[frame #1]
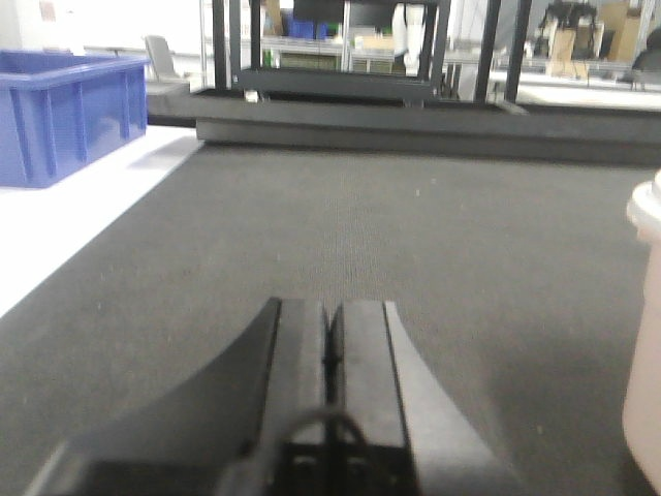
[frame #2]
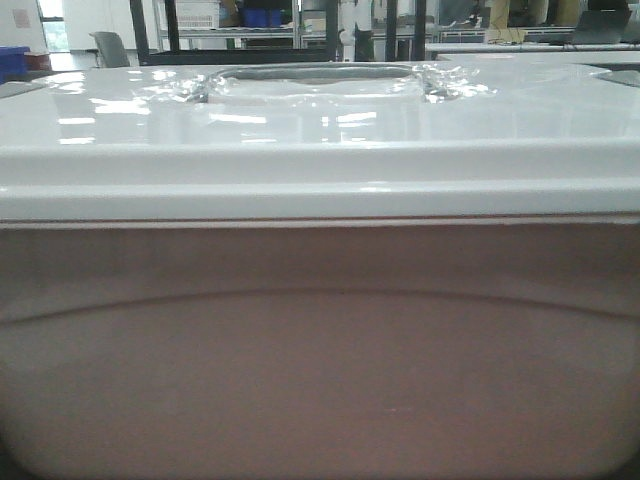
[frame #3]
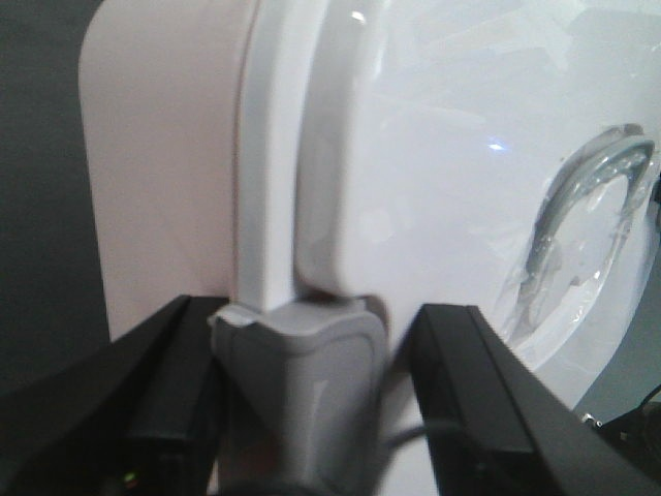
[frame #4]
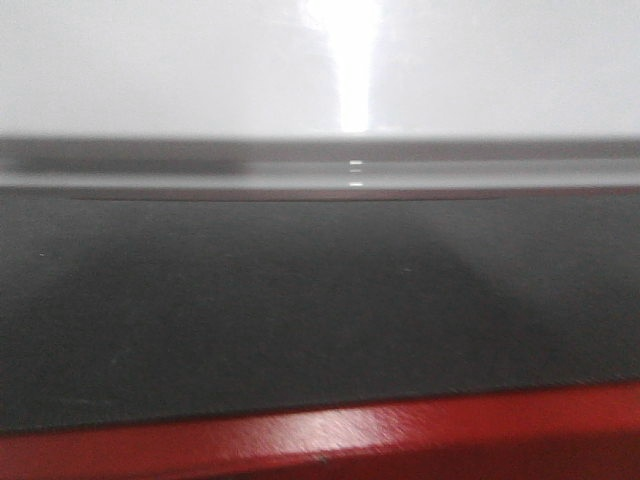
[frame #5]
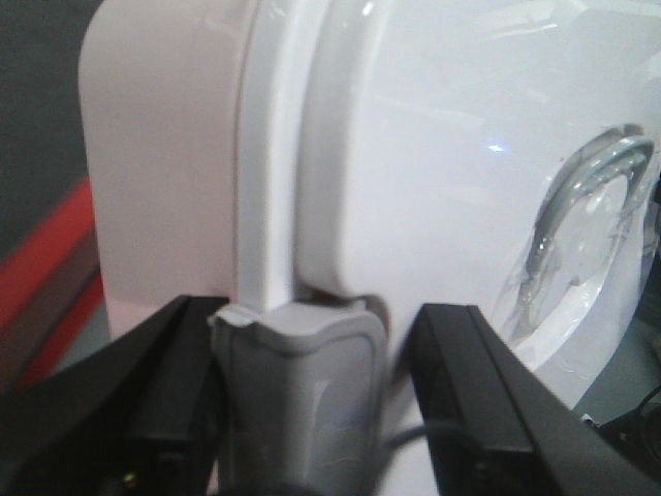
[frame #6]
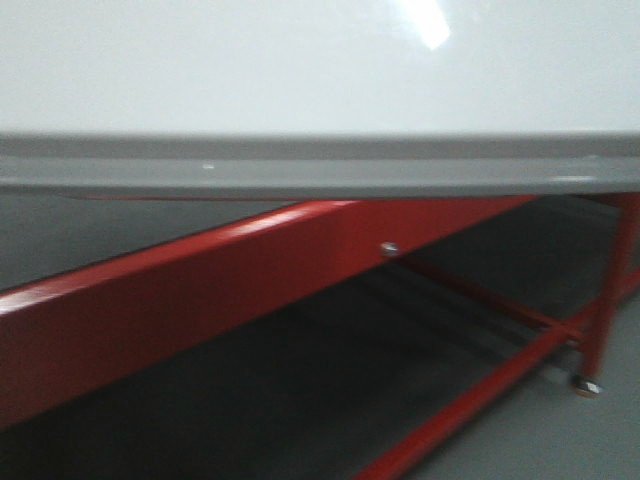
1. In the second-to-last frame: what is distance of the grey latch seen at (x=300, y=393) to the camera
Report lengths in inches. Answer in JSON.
{"estimate_in": 3.4}
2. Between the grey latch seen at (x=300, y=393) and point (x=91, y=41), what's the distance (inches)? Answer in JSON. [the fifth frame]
{"estimate_in": 2.8}
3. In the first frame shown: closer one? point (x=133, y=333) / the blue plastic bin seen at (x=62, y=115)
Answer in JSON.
{"estimate": "point (x=133, y=333)"}
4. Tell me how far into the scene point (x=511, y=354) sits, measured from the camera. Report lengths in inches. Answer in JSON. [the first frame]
{"estimate_in": 14.7}
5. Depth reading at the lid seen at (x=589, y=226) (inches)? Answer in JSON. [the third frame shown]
{"estimate_in": 7.7}
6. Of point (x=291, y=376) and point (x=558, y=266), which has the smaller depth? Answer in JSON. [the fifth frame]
{"estimate": "point (x=291, y=376)"}
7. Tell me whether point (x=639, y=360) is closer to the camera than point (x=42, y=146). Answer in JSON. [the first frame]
{"estimate": true}
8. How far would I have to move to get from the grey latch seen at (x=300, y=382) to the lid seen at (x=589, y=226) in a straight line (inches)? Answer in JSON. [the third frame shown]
{"estimate_in": 6.1}
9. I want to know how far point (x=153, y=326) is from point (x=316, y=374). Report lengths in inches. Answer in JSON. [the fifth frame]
{"estimate_in": 1.2}
